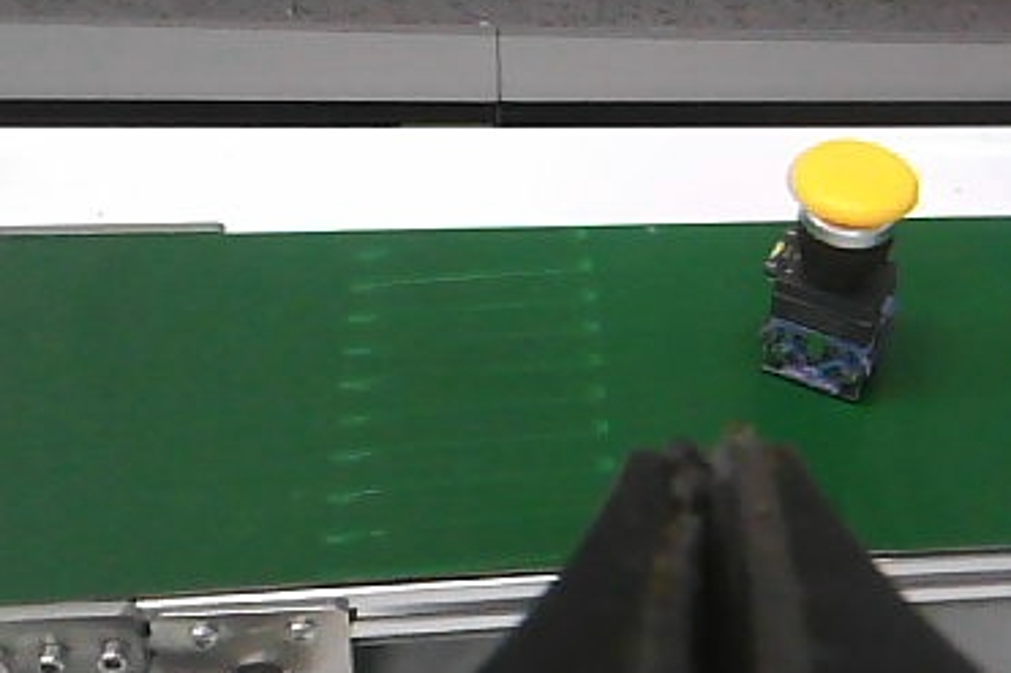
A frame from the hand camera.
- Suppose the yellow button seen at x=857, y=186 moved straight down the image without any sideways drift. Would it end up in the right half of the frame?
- Yes.
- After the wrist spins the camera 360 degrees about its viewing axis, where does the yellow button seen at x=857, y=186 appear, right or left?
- Right.
